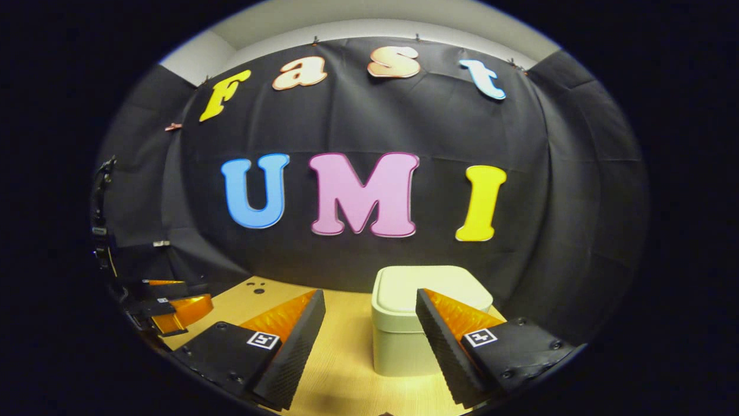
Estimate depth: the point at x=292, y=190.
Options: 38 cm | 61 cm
61 cm
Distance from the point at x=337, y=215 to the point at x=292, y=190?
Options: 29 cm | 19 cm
19 cm
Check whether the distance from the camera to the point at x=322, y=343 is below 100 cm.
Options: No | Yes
Yes
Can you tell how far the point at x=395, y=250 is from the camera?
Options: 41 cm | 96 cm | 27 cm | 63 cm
63 cm
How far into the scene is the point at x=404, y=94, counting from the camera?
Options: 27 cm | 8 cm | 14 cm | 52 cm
52 cm
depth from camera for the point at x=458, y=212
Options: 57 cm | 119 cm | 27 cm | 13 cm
57 cm
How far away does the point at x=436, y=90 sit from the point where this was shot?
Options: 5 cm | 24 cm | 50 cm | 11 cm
50 cm
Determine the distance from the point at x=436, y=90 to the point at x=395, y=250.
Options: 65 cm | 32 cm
65 cm
